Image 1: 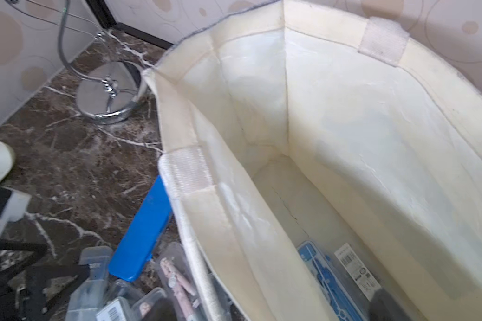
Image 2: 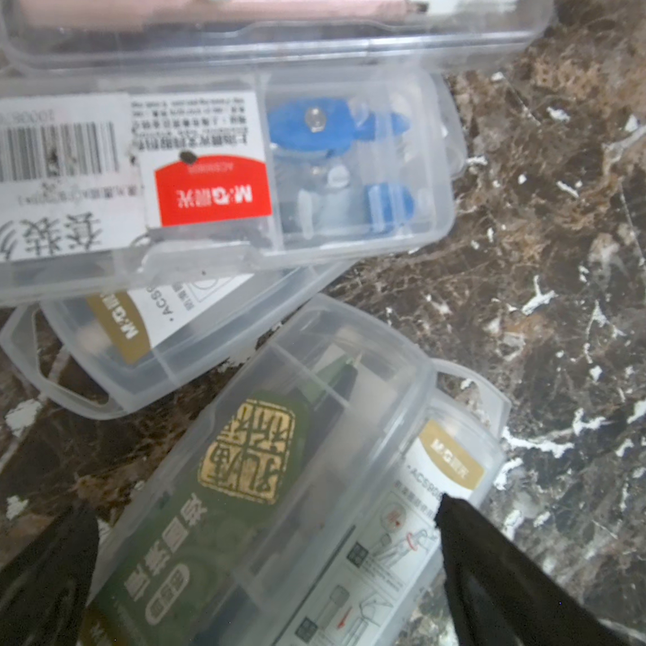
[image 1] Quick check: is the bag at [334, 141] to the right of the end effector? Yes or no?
Yes

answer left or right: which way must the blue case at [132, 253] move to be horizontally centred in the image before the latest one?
right

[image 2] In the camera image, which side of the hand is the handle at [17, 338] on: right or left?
left

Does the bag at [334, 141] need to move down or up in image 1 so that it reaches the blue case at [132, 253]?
down

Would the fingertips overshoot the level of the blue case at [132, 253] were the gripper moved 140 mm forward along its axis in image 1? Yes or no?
No

